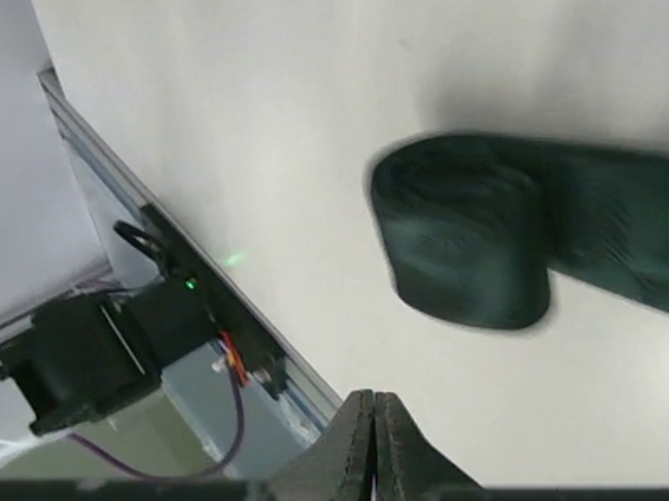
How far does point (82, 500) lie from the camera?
4.4 centimetres

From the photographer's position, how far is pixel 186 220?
20.89 inches

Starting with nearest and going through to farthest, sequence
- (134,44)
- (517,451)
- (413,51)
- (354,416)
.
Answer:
(354,416) < (413,51) < (517,451) < (134,44)

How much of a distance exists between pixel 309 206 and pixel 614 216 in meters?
0.198

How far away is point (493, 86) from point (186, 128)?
26.7cm

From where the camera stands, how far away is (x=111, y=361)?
18.58 inches

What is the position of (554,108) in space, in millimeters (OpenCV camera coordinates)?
(65, -42, 194)

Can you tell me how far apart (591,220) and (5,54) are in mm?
628

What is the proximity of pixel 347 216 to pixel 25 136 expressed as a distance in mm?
516

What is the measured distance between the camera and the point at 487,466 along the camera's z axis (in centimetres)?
33.5

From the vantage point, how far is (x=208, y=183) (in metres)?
0.450

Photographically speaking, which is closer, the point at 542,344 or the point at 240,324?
the point at 542,344

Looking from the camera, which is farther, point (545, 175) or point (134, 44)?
point (134, 44)

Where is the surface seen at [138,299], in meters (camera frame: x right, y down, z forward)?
(-0.152, 0.039, 0.517)

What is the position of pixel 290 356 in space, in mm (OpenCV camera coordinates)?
(-32, 78, 476)

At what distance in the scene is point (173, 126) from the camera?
1.478 feet

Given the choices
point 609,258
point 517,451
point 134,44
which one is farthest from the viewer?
point 134,44

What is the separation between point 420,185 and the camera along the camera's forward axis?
19.3 cm

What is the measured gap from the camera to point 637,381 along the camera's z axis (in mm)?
219

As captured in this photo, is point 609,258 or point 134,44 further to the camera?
point 134,44

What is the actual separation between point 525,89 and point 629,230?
0.056m

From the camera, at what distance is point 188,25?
357 millimetres

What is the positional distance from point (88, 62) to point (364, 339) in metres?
0.326
